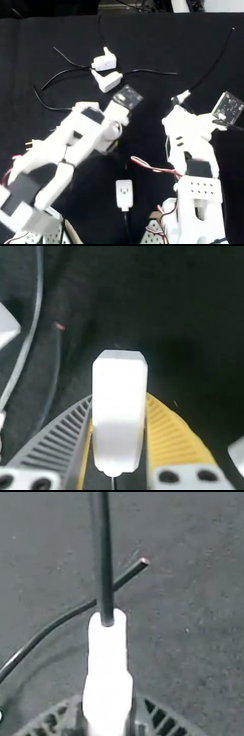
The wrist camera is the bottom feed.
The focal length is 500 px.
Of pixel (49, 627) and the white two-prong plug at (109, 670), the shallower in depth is the white two-prong plug at (109, 670).
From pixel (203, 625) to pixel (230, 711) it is 4.7 cm.
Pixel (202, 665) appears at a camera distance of 22.8 cm.
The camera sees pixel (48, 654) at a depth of 28.1 cm.
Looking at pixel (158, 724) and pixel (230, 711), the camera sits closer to pixel (158, 724).
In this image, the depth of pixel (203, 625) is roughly 23.9 cm.
